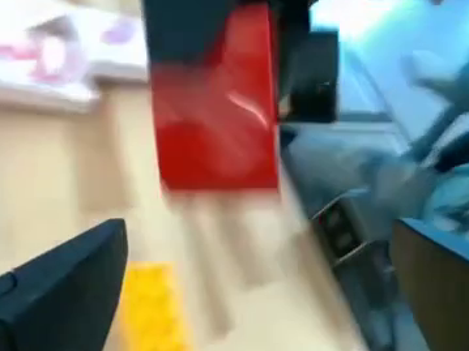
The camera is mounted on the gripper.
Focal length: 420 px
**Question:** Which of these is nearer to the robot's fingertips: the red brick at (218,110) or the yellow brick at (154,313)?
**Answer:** red brick

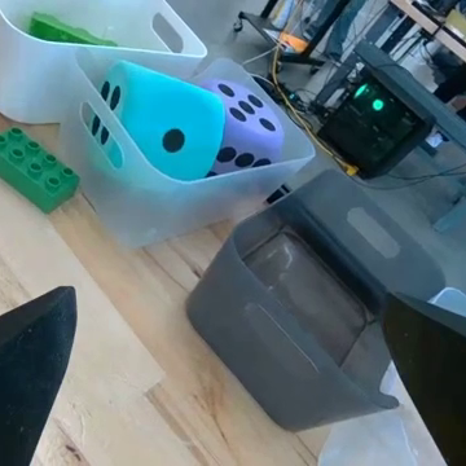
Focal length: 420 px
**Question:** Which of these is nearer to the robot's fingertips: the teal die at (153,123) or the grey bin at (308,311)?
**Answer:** teal die

